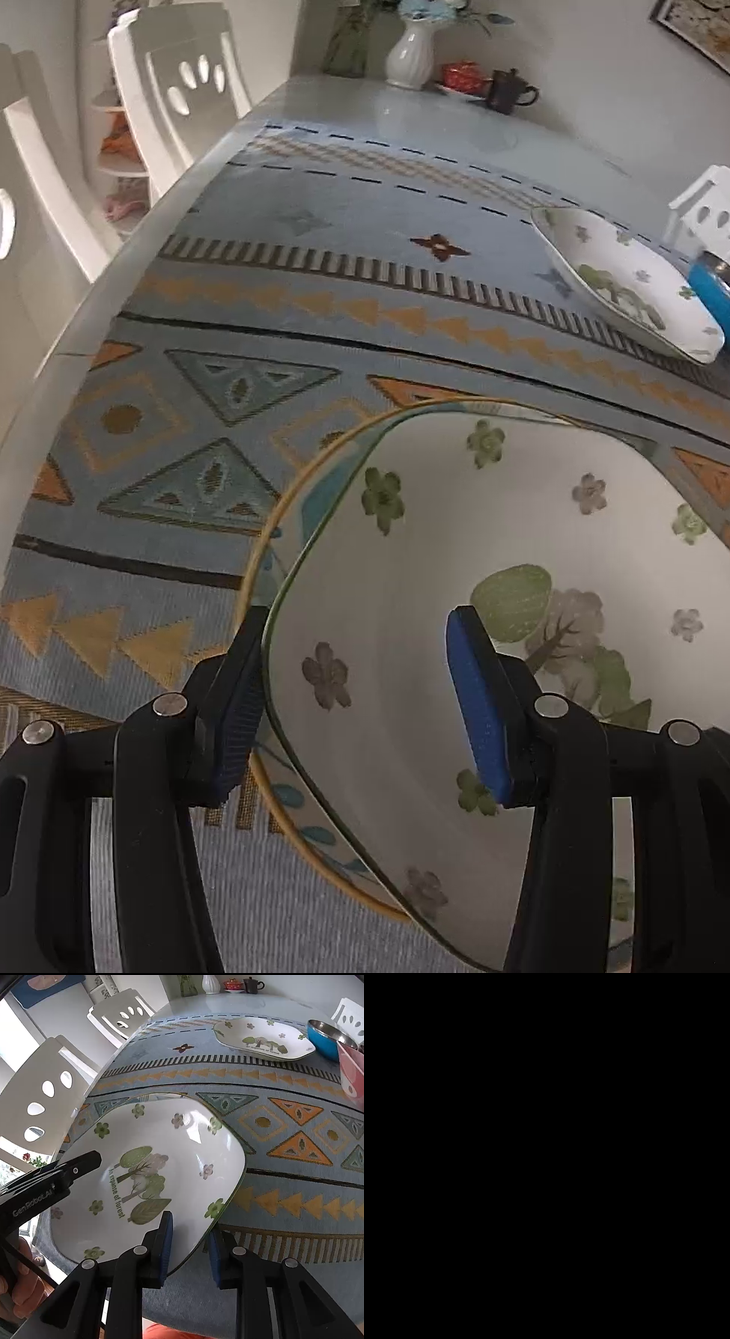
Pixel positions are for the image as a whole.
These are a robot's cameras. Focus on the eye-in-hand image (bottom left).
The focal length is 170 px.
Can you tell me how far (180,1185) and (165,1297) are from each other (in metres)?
0.11

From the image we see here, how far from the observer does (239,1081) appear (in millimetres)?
216

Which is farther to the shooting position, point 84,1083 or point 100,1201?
point 84,1083

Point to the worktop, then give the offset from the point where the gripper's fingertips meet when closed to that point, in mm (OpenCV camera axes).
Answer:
(310,1255), offset (113, 38, -20)

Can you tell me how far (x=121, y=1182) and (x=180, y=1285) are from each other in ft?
0.35

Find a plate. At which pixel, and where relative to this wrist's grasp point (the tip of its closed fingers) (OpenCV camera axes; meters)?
[157,1171], offset (-0.025, -0.036, 0.019)

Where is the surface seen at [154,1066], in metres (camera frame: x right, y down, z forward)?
(-0.050, -0.163, 0.279)

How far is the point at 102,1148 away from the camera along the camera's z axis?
15.5 cm

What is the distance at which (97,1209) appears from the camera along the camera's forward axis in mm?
139

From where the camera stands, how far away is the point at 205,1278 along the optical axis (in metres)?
0.12

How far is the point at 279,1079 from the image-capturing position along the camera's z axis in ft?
0.67

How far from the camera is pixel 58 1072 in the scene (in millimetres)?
318

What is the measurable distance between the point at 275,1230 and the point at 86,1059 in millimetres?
554

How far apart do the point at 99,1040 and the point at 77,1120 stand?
1.177ft

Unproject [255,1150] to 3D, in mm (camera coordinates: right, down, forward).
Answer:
(75, -8, 166)

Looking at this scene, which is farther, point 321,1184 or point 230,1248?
point 321,1184

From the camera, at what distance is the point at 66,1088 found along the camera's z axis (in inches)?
13.65

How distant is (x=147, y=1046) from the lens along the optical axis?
335 mm

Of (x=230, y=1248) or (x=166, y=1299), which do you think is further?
(x=166, y=1299)
